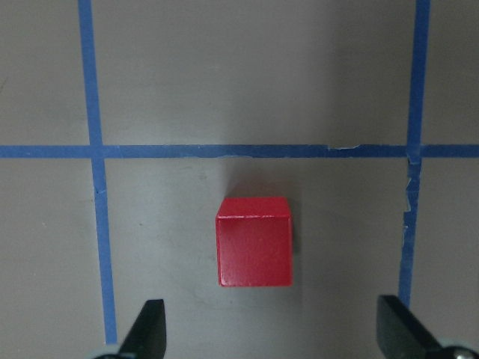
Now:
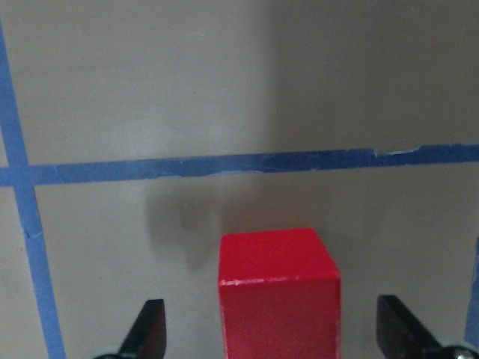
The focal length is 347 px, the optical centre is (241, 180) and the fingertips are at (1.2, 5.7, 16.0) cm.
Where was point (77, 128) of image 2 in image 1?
[135, 122]
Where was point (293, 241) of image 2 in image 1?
[268, 201]
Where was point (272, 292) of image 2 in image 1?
[248, 224]
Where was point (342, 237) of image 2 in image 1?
[305, 205]
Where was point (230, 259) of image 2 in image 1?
[225, 207]
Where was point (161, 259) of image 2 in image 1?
[182, 213]
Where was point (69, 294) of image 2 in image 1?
[119, 234]
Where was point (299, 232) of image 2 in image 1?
[274, 198]
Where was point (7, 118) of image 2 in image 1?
[92, 114]
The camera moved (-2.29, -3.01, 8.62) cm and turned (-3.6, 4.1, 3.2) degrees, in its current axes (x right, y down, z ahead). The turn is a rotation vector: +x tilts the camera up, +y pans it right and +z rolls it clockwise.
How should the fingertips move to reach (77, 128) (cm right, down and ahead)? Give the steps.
In image 1: (135, 122)
Lens distortion: small
Corrected for the turn = (135, 122) rotated by (3.6, -4.1, -3.2) degrees = (102, 105)
Shift in x = 102 - 77 = 25 px
Pixels from centre = 102 - 241 = -139 px
Depth = (focal length × move right - pixels from centre × move ahead) / shift = (347 × (-2.29) - (-139) × 8.62) / 25 = (-794.63 - (-1198.18)) / 25 = 403.55 / 25 = 16.1 cm
Right of the camera = (x - centre x) × depth / focal length = (77 - 241) × 16.1 / 347 = -7.6 cm
Down from the camera = (y - centre y) × depth / focal length = (128 - 180) × 16.1 / 347 = -2.4 cm
Offset = (right, down, depth) - fingertips = (-7.6, -2.4, 16.1) - (1.2, 5.7, 16.0) = (-8.8, -8.1, 0.1) cm
Between the fingers? no
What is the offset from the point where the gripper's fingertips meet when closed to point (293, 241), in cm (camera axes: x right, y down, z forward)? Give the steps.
In image 1: (268, 201)
Lens distortion: small
Corrected for the turn = (268, 201) rotated by (3.6, -4.1, -3.2) degrees = (244, 178)
Shift in y = 178 - 241 = -63 px
Pixels from centre = 178 - 180 = -2 px
Depth = (focal length × move down - pixels from centre × move ahead) / shift = (347 × (-3.01) - (-2) × 8.62) / (-63) = (-1044.47 - (-17.24)) / (-63) = -1027.23 / (-63) = 16.3 cm
Right of the camera = (x - centre x) × depth / focal length = (293 - 241) × 16.3 / 347 = 2.4 cm
Down from the camera = (y - centre y) × depth / focal length = (241 - 180) × 16.3 / 347 = 2.9 cm
Offset = (right, down, depth) - fingertips = (2.4, 2.9, 16.3) - (1.2, 5.7, 16.0) = (1.2, -2.8, 0.3) cm
Between the fingers? no
